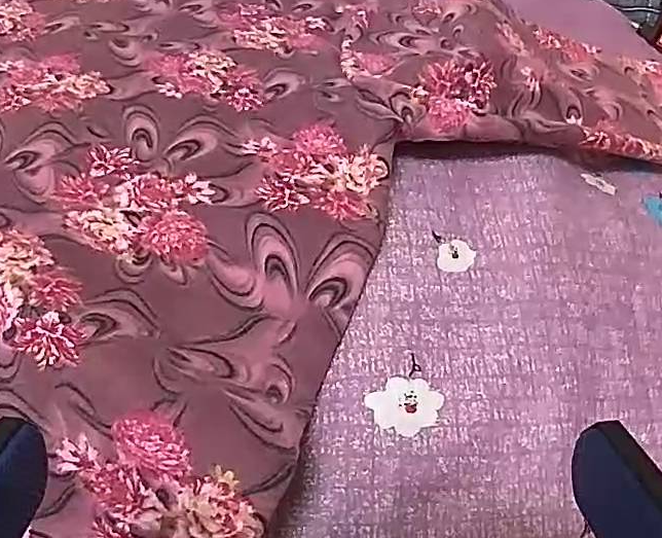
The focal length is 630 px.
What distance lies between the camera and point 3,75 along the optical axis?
0.295 m

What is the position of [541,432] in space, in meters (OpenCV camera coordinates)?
(0.080, 0.062, 0.225)

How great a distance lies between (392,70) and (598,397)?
0.201m

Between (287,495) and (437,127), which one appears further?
(437,127)

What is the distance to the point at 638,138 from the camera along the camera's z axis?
0.360m

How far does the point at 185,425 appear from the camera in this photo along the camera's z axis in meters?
0.192

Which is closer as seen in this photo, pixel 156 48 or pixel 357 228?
pixel 357 228

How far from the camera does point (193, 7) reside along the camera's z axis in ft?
1.235

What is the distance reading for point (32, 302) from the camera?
0.204 meters

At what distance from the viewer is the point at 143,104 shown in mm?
295

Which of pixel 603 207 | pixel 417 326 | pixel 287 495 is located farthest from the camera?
pixel 603 207

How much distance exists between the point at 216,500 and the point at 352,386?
68 millimetres

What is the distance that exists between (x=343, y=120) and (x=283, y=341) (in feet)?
0.412

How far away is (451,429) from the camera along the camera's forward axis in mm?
221

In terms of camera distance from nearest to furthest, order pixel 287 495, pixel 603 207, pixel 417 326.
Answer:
pixel 287 495 < pixel 417 326 < pixel 603 207

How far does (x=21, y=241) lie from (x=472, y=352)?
18.0 centimetres

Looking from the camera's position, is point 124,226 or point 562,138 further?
point 562,138

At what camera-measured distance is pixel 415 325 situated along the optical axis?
0.248m

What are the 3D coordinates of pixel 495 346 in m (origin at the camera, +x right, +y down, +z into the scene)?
(0.066, 0.031, 0.246)

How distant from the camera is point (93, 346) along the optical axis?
0.655ft

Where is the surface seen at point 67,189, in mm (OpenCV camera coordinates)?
(-111, -33, 248)

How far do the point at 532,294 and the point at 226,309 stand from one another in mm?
131

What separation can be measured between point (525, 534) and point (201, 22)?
1.081 feet
